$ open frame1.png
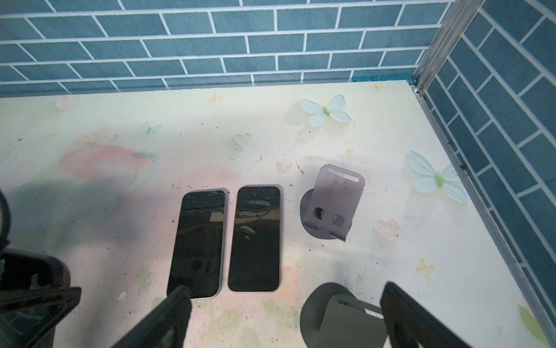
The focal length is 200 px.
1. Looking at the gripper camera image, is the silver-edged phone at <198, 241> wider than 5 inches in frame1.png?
no
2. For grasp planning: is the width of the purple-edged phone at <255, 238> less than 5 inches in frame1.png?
yes
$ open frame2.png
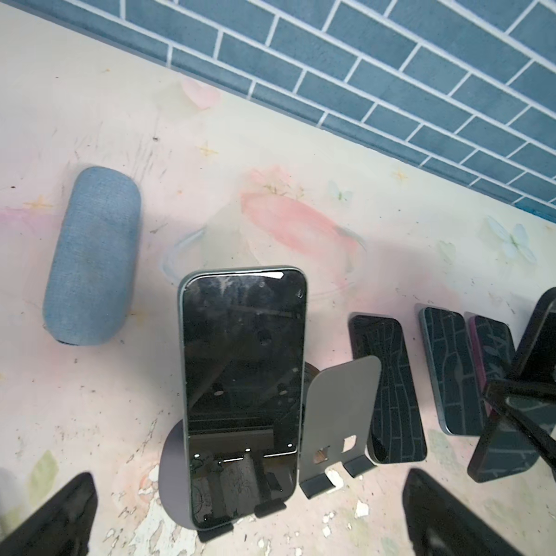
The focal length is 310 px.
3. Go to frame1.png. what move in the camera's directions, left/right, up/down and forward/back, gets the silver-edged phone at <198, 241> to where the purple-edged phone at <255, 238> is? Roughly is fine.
3 inches right, 0 inches up, 0 inches forward
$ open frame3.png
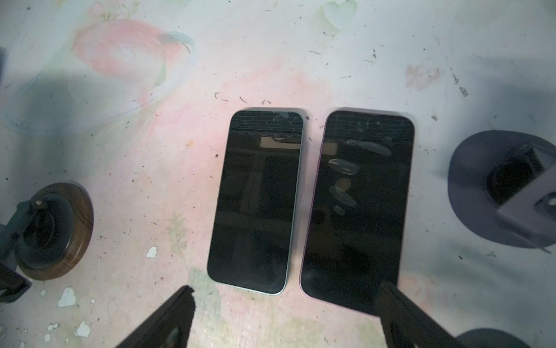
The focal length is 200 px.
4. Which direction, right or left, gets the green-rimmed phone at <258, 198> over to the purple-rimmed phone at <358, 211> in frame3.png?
right
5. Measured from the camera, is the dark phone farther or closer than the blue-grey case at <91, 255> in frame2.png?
closer
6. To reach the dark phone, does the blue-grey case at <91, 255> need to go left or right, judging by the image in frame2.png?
right
